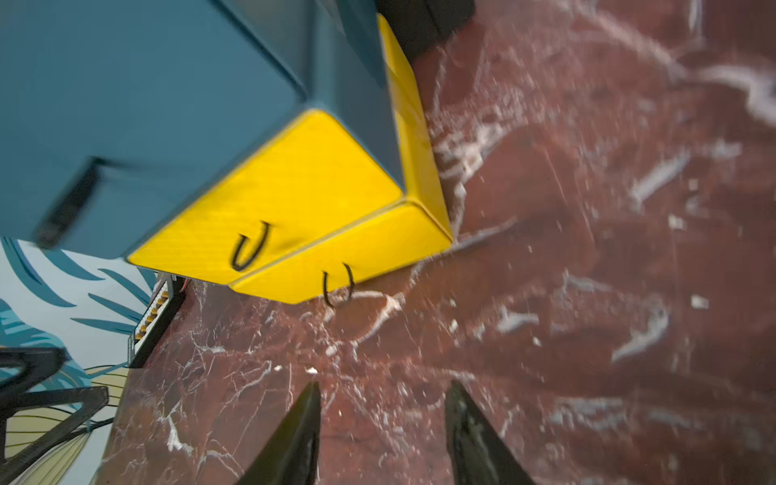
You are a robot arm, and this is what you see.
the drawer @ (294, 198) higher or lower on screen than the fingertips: higher
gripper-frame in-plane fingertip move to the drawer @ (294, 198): left: 48 mm, up: 40 mm
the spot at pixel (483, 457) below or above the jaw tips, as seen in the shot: below
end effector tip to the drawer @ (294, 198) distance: 100 mm
